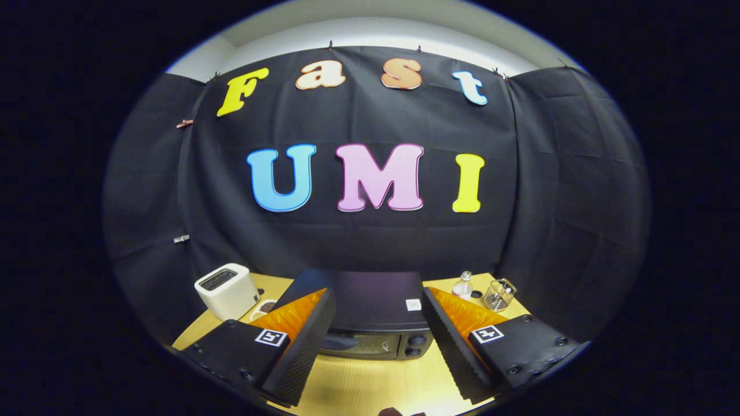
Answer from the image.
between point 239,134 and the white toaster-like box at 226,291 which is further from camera Point 239,134
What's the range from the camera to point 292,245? 748 mm
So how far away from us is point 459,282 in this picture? 503 mm
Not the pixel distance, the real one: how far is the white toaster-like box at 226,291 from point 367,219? 590 mm
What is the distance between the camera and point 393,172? 695 mm
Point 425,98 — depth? 630 mm
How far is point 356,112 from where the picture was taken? 630 mm
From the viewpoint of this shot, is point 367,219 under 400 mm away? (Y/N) N
